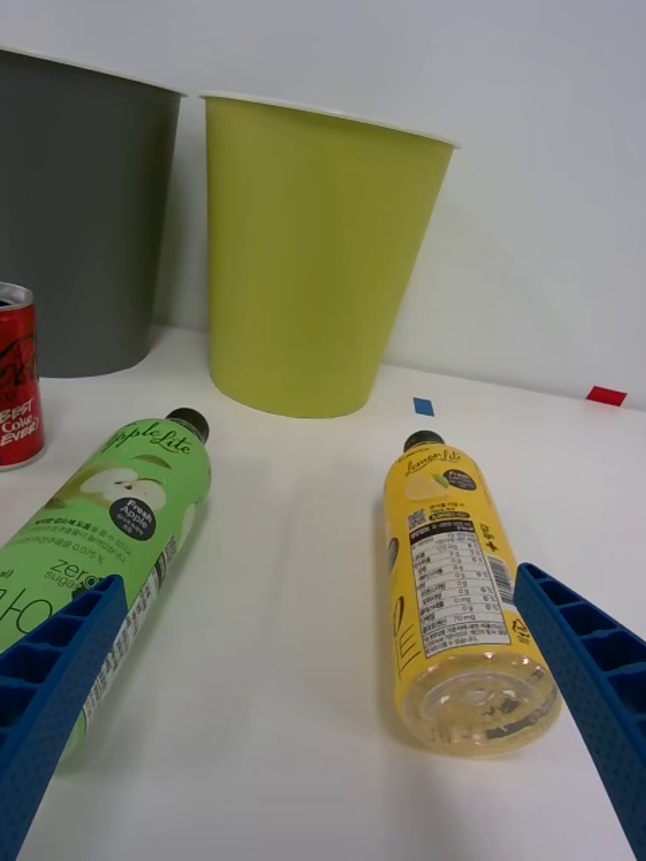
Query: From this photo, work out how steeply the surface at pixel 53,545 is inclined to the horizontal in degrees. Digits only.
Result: 6
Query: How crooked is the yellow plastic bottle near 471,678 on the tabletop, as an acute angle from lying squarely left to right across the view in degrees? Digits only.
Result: 89
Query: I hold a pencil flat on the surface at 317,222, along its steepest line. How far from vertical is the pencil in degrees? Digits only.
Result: 8
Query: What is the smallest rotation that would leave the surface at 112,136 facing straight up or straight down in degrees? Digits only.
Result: 78
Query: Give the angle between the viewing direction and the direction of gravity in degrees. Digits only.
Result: 62
